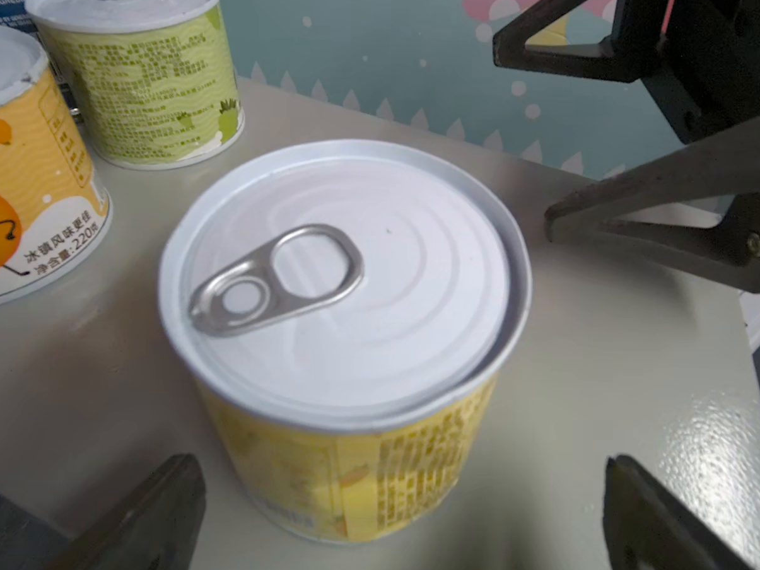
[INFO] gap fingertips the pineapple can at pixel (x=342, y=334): 0.04 m
